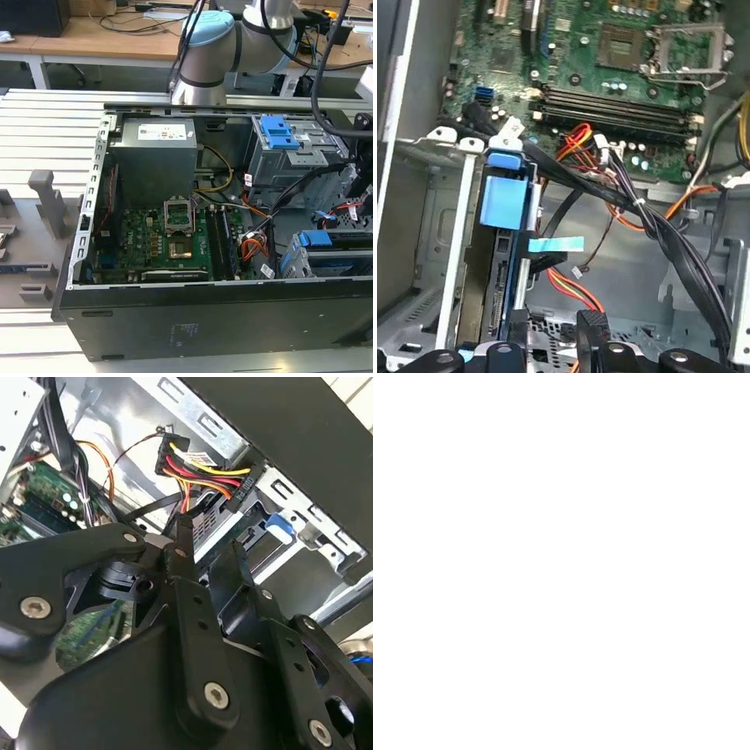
What's the camera depth reading for the point at (521, 99)?
Answer:
About 325 millimetres.
From where this photo was taken, how far away is the motherboard at pixel (631, 31)?
Answer:
About 339 millimetres.
When you look at this picture and think about how far things are from the camera, which would you say is nearer, the point at (695, 180) or the point at (384, 216)?
Answer:
The point at (384, 216).
